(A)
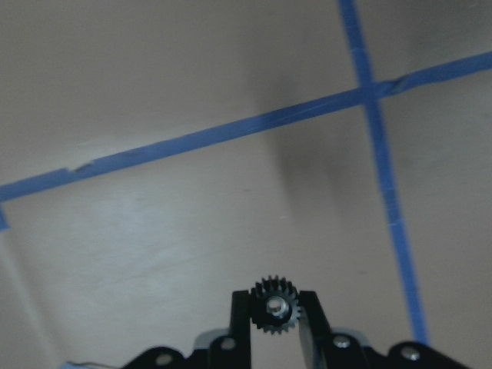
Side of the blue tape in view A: right.
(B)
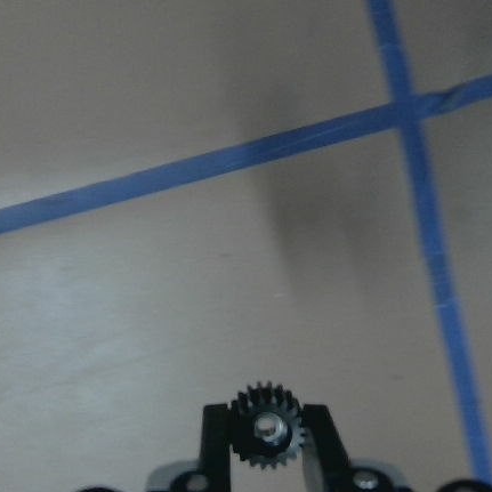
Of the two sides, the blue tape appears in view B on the right.
